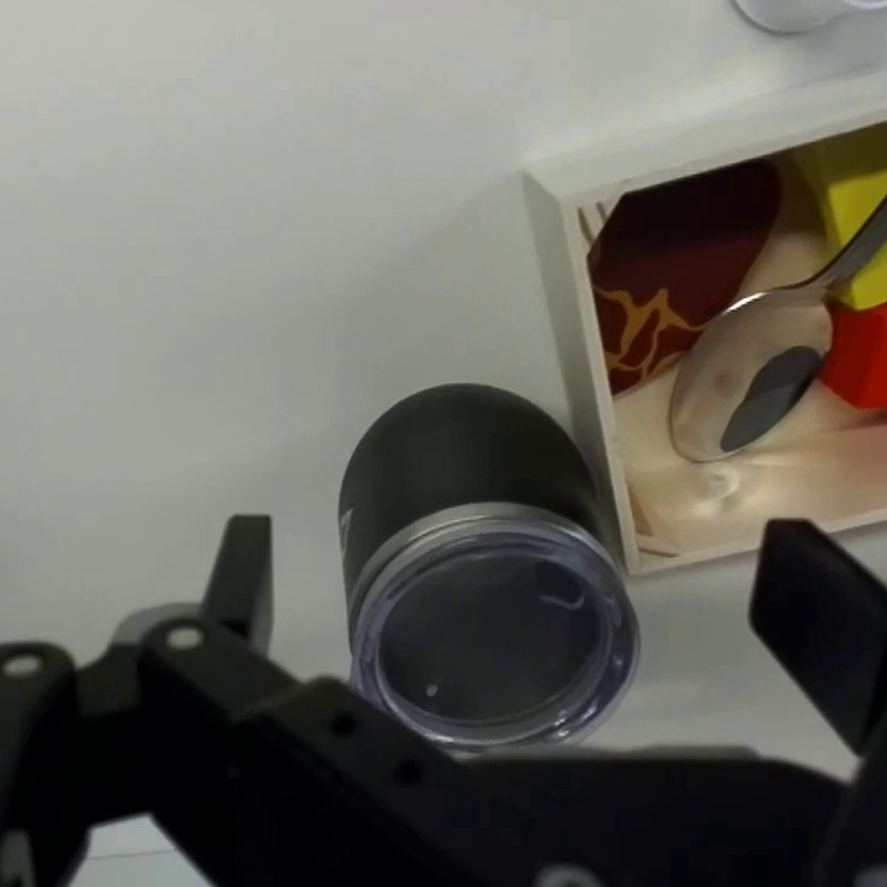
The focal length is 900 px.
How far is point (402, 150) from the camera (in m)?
0.306
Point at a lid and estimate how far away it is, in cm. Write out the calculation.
Location: (495, 642)
Edge pixels: (352, 627), (636, 627)
Size in pixels = 636 - 352 = 284 px
Physical size ≈ 7.8 cm
Depth = focal length × physical size / size in pixels = 900 × 7.8 / 284 = 24.7 cm
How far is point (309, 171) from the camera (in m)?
0.309
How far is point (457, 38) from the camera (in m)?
0.291
